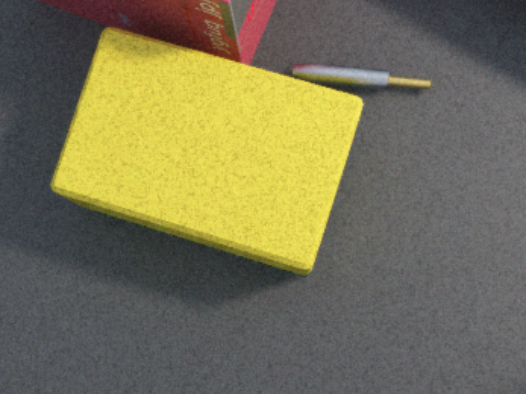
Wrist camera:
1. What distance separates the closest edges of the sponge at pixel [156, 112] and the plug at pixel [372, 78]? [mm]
about 11 millimetres
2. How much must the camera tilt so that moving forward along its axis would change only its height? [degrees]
about 11 deg
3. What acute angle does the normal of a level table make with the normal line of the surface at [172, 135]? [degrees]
about 0 deg
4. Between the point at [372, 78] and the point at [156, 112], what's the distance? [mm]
about 91 millimetres
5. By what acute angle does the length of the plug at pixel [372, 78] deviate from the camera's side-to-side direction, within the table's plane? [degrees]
about 7 deg
